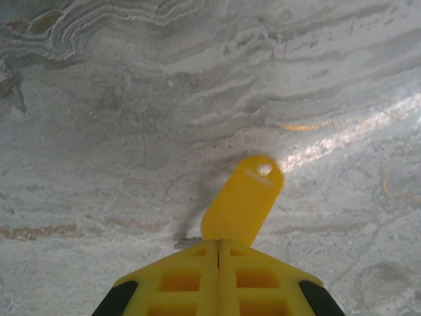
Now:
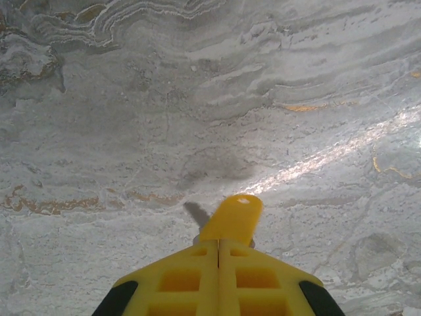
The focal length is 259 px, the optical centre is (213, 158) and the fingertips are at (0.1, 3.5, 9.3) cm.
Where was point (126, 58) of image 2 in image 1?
[92, 73]
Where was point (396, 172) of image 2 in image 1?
[411, 197]
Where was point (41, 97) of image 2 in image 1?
[1, 118]
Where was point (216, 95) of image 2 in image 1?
[198, 114]
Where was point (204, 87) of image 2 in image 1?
[184, 105]
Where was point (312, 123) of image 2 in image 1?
[312, 144]
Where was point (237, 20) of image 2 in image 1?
[219, 26]
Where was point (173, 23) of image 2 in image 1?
[144, 31]
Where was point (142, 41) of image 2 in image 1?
[109, 53]
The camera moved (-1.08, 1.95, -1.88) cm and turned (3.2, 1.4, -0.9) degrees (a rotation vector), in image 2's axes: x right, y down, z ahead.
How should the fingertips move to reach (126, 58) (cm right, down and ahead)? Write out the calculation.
In image 1: (92, 73)
Lens distortion: small
Corrected for the turn = (92, 73) rotated by (-3.2, -1.4, 0.9) degrees = (88, 86)
Disparity in x = 88 - 126 = -38 px
Pixels from centre = 88 - 213 = -125 px
Depth = (focal length · move right - pixels from centre · move ahead) / disparity = (259 · (-1.08) - (-125) · (-1.88)) / (-38) = (-279.72 - 235) / (-38) = -514.72 / (-38) = 13.5 cm
Right of the camera = (x - centre x) · depth / focal length = (126 - 213) · 13.5 / 259 = -4.5 cm
Down from the camera = (y - centre y) · depth / focal length = (58 - 158) · 13.5 / 259 = -5.2 cm
From the fingertips = (right, down, depth) - fingertips = (-4.5, -5.2, 13.5) - (0.1, 3.5, 9.3) = (-4.6, -8.7, 4.2) cm
Between the fingers? no
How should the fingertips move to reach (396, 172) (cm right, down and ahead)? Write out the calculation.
In image 1: (411, 197)
Lens distortion: small
Corrected for the turn = (411, 197) rotated by (-3.2, -1.4, 0.9) degrees = (402, 214)
Disparity in y = 214 - 172 = 42 px
Pixels from centre = 214 - 158 = 56 px
Depth = (focal length · move down - pixels from centre · move ahead) / disparity = (259 · 1.95 - 56 · (-1.88)) / 42 = (505.05 - (-105.28)) / 42 = 610.33 / 42 = 14.5 cm
Right of the camera ≈ 10.4 cm
Down from the camera ≈ 0.8 cm
From the fingertips = (right, down, depth) - fingertips = (10.4, 0.8, 14.5) - (0.1, 3.5, 9.3) = (10.3, -2.7, 5.2) cm
Between the fingers? no
